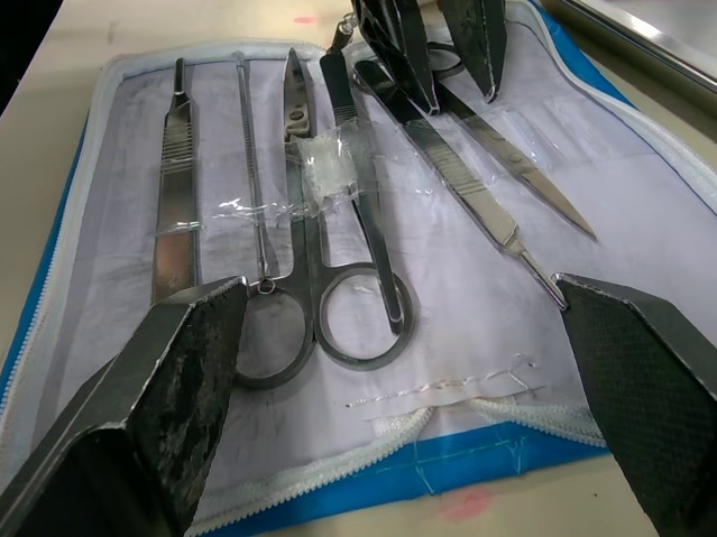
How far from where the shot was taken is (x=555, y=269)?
0.342 feet

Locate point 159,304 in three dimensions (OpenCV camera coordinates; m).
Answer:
(-0.035, 0.006, 0.078)

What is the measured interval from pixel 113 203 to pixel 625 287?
0.126 metres

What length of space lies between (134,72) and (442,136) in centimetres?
11.8

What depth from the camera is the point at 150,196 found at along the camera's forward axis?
0.402 ft

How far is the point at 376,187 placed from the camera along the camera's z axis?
0.394ft

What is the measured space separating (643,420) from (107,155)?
0.491 feet

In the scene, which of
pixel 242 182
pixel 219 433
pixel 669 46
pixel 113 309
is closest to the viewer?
pixel 219 433

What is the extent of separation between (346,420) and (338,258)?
0.041 metres

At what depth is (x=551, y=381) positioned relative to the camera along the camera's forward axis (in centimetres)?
9.0

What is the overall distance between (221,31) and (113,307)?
0.141 metres

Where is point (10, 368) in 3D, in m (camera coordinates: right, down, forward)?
(-0.073, 0.021, 0.091)

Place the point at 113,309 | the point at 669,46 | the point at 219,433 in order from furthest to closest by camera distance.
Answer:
the point at 669,46, the point at 113,309, the point at 219,433

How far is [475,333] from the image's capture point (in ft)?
0.316

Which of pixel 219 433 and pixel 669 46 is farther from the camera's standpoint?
pixel 669 46

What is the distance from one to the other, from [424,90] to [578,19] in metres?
0.093

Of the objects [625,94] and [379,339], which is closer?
[379,339]

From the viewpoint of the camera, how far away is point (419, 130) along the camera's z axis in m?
0.137

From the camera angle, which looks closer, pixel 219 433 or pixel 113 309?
pixel 219 433

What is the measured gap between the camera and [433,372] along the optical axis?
0.302ft

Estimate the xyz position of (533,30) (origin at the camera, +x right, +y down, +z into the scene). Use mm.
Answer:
(68, -92, 167)

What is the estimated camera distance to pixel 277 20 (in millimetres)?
197

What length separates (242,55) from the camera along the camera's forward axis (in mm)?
165
